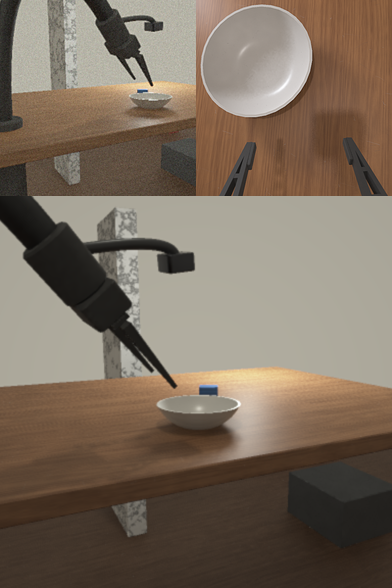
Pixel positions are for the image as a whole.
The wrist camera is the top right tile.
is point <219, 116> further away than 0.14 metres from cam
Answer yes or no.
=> yes
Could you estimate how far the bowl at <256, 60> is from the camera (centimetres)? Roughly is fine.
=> Estimated at 26 centimetres.
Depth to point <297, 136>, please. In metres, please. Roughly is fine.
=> That's 0.24 metres.
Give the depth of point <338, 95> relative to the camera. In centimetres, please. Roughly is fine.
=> Close to 24 centimetres.
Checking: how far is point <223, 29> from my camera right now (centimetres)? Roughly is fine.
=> Around 25 centimetres.
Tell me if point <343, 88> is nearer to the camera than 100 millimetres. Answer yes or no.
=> no
